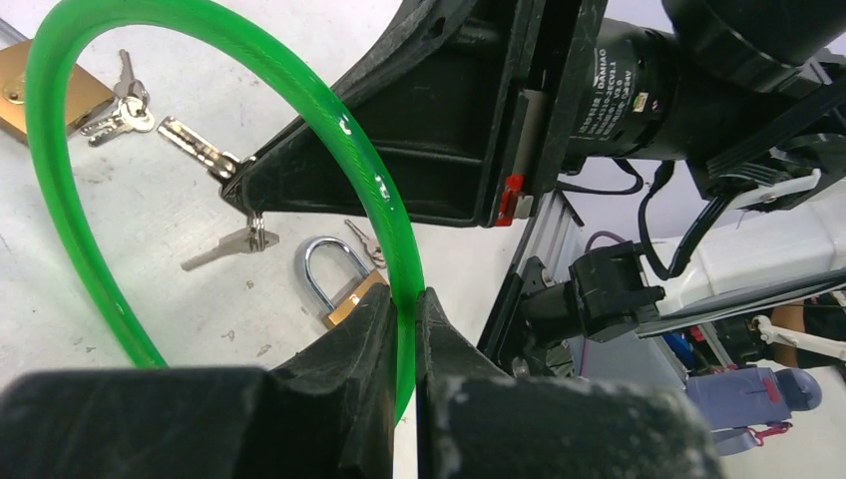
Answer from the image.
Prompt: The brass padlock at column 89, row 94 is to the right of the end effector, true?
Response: No

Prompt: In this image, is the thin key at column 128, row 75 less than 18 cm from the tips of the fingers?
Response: No

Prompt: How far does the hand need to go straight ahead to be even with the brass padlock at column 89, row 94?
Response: 142 mm

